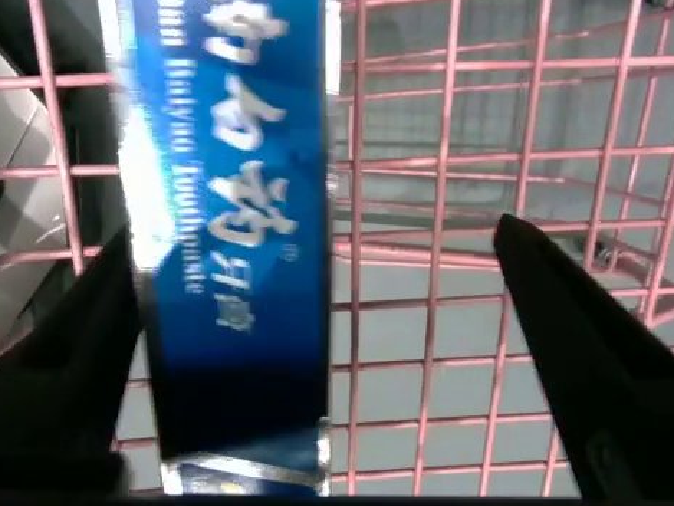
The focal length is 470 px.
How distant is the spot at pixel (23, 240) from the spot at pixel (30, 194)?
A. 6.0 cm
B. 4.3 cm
A
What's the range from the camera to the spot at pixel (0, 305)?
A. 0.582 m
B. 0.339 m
A
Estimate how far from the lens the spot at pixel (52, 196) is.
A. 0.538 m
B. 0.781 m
A
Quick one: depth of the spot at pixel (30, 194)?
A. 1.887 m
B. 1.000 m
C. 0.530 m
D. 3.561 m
C
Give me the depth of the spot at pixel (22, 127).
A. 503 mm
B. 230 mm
A
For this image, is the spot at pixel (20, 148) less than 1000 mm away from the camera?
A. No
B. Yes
B
